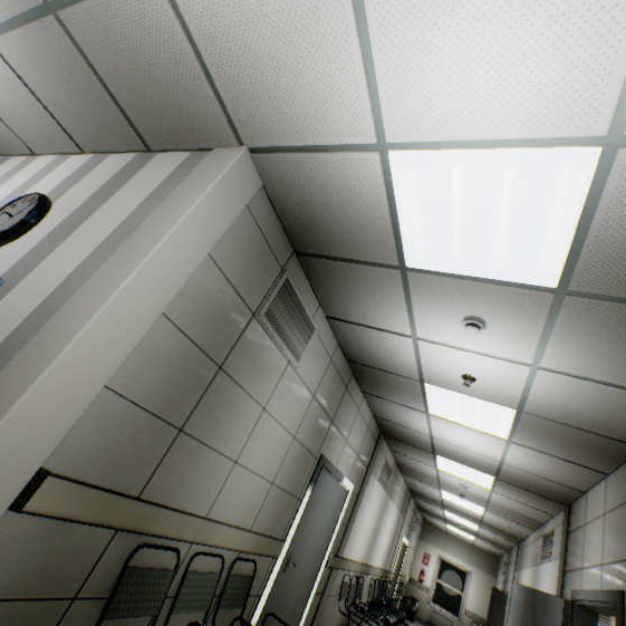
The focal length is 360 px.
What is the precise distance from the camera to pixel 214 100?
2.15 meters

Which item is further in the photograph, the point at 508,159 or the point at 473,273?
the point at 473,273

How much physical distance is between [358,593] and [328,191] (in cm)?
841

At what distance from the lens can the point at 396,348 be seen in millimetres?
3810

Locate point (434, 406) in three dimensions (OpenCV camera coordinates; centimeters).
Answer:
(157, 119, 467)

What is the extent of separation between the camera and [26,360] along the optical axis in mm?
1717

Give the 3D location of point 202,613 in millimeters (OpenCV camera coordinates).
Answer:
(-928, 2507, 3130)

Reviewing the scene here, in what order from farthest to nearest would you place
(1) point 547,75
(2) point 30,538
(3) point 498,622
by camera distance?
(3) point 498,622
(2) point 30,538
(1) point 547,75

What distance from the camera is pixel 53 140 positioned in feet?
11.2

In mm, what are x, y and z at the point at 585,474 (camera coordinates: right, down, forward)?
(3219, 1899, 4321)

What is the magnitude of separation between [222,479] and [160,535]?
617 mm

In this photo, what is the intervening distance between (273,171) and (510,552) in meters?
14.0

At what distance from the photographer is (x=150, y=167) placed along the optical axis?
2721 millimetres

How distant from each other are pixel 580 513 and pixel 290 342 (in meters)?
4.67

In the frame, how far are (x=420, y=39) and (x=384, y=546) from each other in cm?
1079

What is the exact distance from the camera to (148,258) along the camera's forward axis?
194 centimetres

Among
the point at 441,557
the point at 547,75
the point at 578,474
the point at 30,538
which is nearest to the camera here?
the point at 547,75

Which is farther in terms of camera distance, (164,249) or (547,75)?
(164,249)

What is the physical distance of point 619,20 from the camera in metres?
1.14

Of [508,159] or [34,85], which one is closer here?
[508,159]

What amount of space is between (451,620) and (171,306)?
1780cm

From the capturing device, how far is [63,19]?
2147 mm

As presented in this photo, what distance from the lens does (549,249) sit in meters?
1.99
